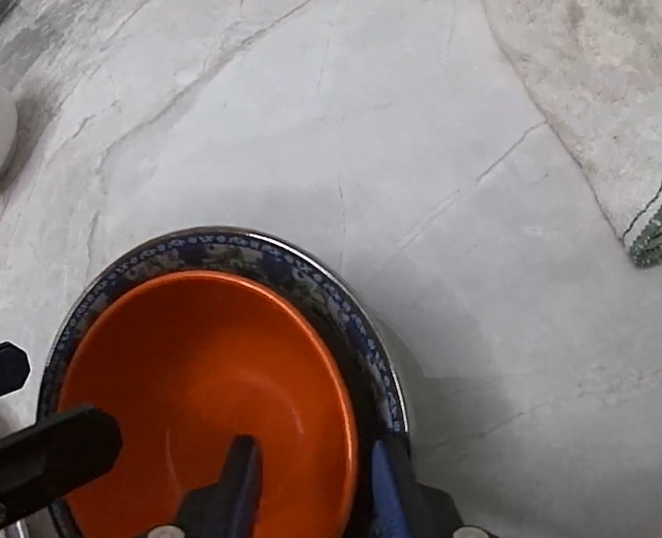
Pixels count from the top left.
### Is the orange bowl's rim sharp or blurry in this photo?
Sharp

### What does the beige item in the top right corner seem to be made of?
Fabric

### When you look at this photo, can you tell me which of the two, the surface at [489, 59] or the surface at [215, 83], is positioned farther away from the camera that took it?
the surface at [215, 83]

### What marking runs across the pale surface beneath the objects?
Thin, darker vein-like lines run across it.

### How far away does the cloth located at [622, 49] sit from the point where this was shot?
~16.9 cm

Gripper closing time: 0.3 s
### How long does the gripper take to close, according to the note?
0.3 seconds

